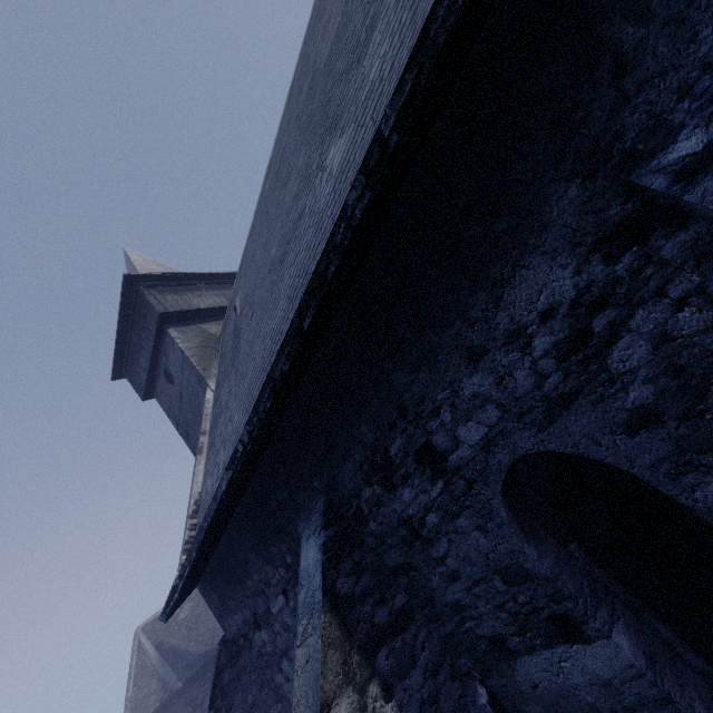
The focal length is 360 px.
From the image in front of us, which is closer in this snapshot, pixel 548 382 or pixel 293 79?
pixel 548 382

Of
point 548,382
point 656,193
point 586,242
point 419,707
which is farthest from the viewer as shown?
point 419,707

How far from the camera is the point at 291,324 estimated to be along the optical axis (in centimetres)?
277

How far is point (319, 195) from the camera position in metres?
3.81

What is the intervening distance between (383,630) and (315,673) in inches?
26.2

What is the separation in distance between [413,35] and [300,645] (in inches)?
192

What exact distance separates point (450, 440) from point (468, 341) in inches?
32.1

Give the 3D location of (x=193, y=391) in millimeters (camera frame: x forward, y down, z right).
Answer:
(10391, 1023, -4757)

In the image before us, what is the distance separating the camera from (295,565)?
14.9 feet

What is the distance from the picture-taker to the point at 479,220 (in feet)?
7.60

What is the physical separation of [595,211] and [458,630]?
11.4 feet

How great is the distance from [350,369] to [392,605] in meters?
2.25

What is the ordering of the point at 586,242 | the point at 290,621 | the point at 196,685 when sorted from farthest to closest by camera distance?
the point at 196,685 → the point at 290,621 → the point at 586,242

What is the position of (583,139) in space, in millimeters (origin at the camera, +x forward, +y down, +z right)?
(1915, -1164, 1218)

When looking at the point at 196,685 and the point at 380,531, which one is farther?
the point at 196,685

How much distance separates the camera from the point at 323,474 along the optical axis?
382 centimetres

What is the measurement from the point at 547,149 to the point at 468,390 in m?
1.56

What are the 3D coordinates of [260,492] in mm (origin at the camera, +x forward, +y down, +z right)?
(4676, 1790, -1264)

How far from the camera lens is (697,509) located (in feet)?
6.47

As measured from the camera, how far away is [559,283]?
2.13 meters

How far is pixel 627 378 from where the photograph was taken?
2031mm

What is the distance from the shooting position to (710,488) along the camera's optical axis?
192 centimetres
